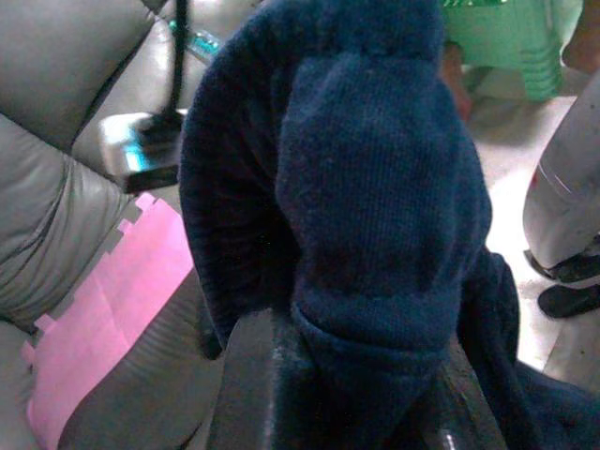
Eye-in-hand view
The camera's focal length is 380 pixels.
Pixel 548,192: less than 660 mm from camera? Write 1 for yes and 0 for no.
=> 1
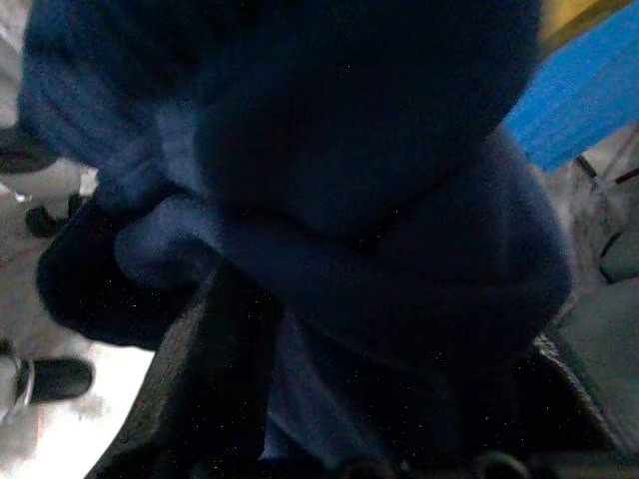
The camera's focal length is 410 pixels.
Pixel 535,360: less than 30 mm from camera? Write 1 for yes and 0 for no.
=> 0
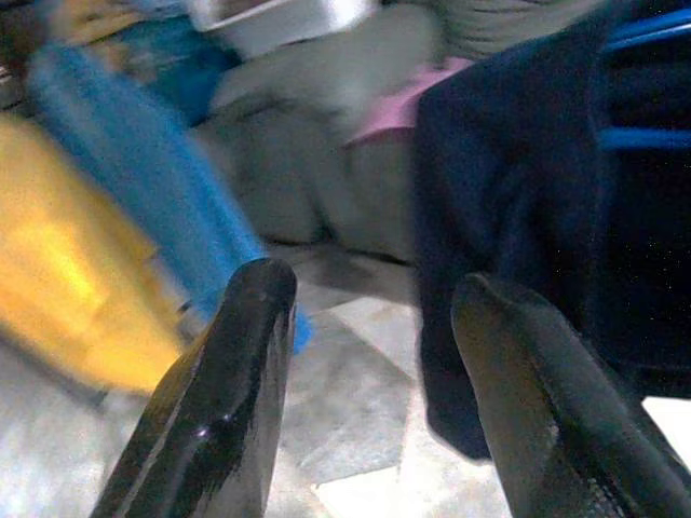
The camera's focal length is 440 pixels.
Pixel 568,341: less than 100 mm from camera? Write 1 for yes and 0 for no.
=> 1
